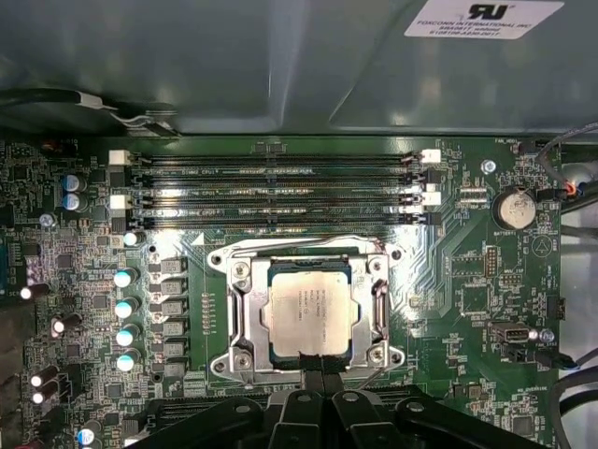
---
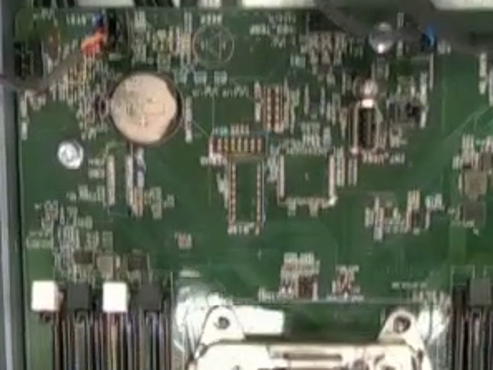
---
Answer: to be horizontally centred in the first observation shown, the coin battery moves left.
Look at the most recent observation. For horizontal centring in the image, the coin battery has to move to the right.
